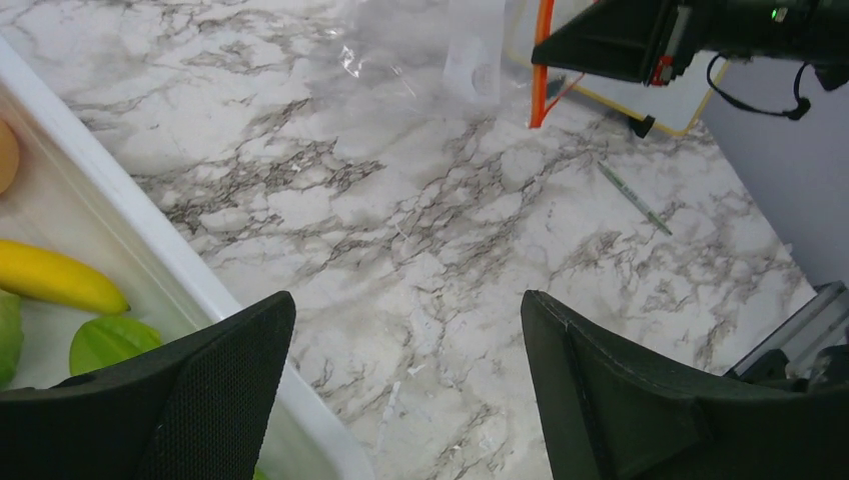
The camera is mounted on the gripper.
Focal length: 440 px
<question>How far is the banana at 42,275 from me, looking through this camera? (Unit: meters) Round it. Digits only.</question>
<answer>0.29</answer>
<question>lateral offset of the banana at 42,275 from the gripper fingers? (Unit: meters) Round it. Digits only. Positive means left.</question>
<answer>0.25</answer>
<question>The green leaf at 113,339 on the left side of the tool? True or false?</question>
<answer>True.</answer>
